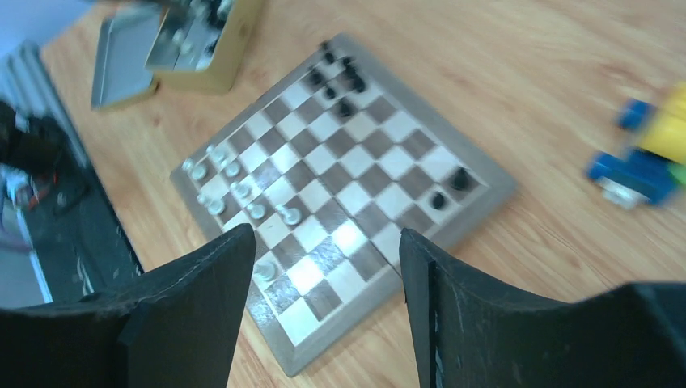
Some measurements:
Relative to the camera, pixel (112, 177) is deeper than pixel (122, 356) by 43.7 cm.
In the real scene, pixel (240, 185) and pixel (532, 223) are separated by 31.4 cm, point to point.
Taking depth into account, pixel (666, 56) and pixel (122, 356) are 50.7 cm apart.
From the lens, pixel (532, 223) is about 33.7 cm away.
